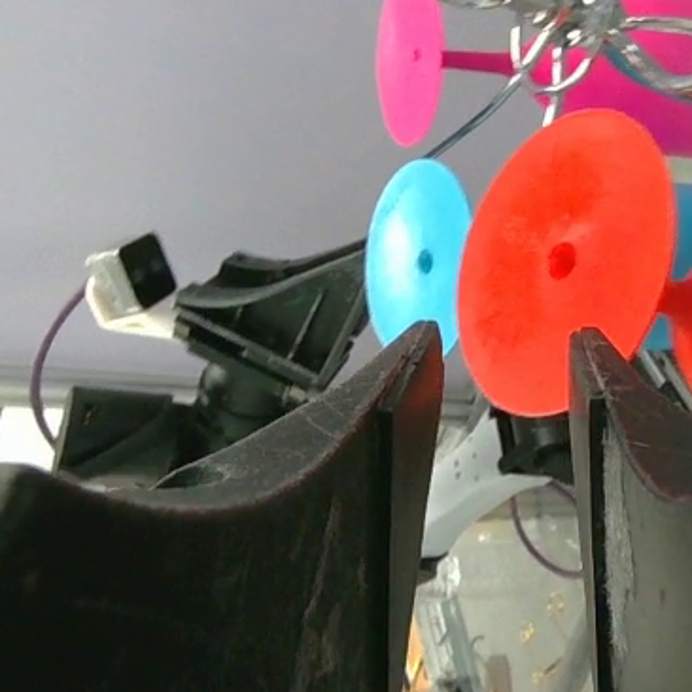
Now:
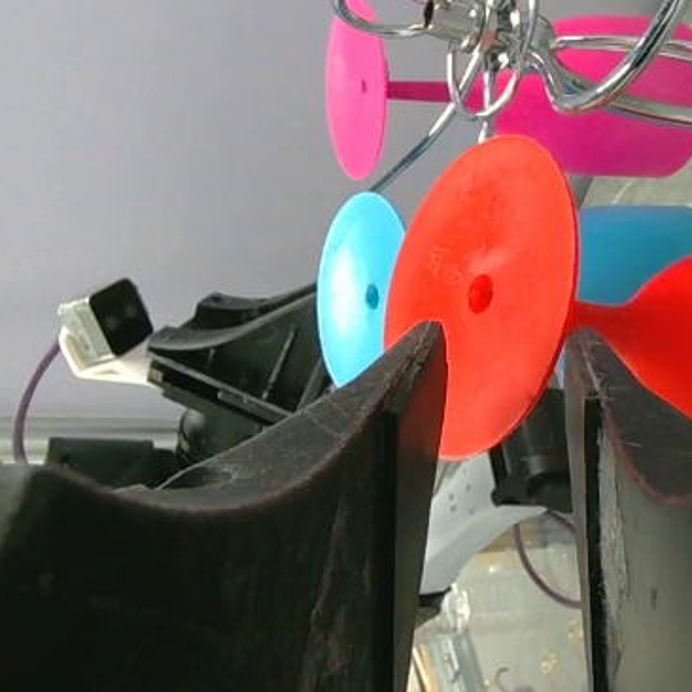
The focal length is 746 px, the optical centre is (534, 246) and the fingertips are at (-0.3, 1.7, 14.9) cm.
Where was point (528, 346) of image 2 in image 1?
[615, 311]
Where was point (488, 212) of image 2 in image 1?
[572, 182]
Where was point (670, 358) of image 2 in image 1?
out of view
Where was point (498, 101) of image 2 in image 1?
[571, 76]
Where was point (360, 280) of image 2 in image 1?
[413, 245]
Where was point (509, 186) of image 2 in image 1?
[596, 158]
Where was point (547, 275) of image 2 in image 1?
[639, 244]
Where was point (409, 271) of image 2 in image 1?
[483, 237]
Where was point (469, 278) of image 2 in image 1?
[549, 246]
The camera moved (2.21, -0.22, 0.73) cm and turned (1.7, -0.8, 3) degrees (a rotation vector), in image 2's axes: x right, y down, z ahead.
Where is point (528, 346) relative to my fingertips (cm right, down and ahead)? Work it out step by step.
Match in image 1: (615, 311)
Lens distortion: small
With the camera's turn undone = (615, 311) rotated by (-1.7, 0.8, -3) degrees = (630, 329)
Parallax in x = 630 - 528 = 102 px
Pixels from centre = 630 - 534 = 96 px
Depth = (focal length * move right - pixels from centre * move ahead) / parallax = (746 * 2.21 - 96 * 0.73) / 102 = (1648.66 - 70.08) / 102 = 1578.58 / 102 = 15.5 cm
Right of the camera = (x - centre x) * depth / focal length = (528 - 534) * 15.5 / 746 = -0.1 cm
Down from the camera = (y - centre y) * depth / focal length = (346 - 246) * 15.5 / 746 = 2.1 cm
Offset = (right, down, depth) - fingertips = (-0.1, 2.1, 15.5) - (-0.3, 1.7, 14.9) = (0.2, 0.4, 0.6) cm
Between the fingers? yes
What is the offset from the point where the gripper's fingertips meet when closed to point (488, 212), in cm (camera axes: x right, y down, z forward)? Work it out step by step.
Match in image 1: (572, 182)
Lens distortion: small
With the camera's turn undone = (572, 182) rotated by (-1.7, 0.8, -3) degrees = (580, 202)
Parallax in x = 580 - 488 = 92 px
Pixels from centre = 580 - 534 = 46 px
Depth = (focal length * move right - pixels from centre * move ahead) / parallax = (746 * 2.21 - 46 * 0.73) / 92 = (1648.66 - 33.58) / 92 = 1615.08 / 92 = 17.6 cm
Right of the camera = (x - centre x) * depth / focal length = (488 - 534) * 17.6 / 746 = -1.1 cm
Down from the camera = (y - centre y) * depth / focal length = (212 - 246) * 17.6 / 746 = -0.8 cm
Offset = (right, down, depth) - fingertips = (-1.1, -0.8, 17.6) - (-0.3, 1.7, 14.9) = (-0.8, -2.5, 2.7) cm
Between the fingers? no
